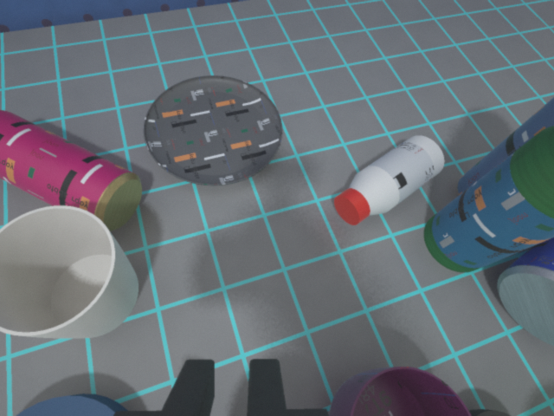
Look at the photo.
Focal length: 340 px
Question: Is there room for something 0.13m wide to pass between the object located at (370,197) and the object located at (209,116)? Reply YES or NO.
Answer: NO

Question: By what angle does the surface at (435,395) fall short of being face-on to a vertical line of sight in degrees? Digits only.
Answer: 88

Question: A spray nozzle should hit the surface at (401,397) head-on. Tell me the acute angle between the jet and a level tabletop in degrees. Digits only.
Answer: 90

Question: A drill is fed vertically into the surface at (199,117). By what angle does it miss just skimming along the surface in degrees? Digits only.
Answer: 90

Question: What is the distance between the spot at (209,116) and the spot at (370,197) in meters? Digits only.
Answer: 0.18

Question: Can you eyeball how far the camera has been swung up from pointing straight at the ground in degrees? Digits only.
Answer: 27

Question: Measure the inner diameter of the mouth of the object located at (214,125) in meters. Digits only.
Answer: 0.13

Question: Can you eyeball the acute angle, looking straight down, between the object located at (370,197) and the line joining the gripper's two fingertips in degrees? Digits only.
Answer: 36

